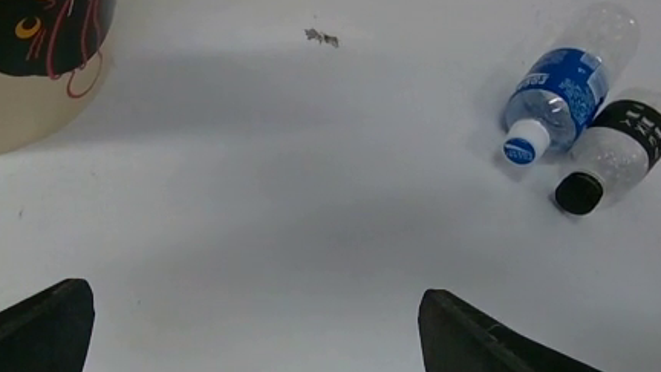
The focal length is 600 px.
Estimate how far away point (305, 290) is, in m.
0.384
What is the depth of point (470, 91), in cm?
51.7
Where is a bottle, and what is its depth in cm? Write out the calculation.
Position in the image: (563, 88)
Edges: (537, 62), (598, 108)
Size in the image = sqrt((598 - 537)^2 + (108 - 62)^2) = 76 px
Real size: about 6.1 cm
Distance from the camera = focal length * real size / size in the image = 600 * 6.1 / 76 = 48.2 cm
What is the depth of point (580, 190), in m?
0.466
